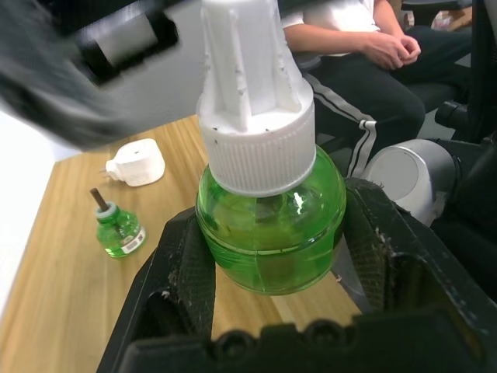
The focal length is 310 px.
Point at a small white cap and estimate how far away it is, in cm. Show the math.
Position in the image: (256, 105)
Edge pixels: (200, 98), (312, 98)
Span in pixels = 312 - 200 = 112 px
Actual span ≈ 2.4 cm
Depth = focal length * actual span / span in pixels = 310 * 2.4 / 112 = 6.6 cm
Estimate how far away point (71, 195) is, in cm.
42.5
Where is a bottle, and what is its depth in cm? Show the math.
Position in the image: (121, 235)
Edge pixels: (97, 232), (125, 211)
Span in pixels = sqrt((125 - 97)^2 + (232 - 211)^2) = 35 px
Actual span ≈ 3.2 cm
Depth = focal length * actual span / span in pixels = 310 * 3.2 / 35 = 28.3 cm
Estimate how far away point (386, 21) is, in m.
0.880
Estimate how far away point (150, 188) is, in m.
0.398
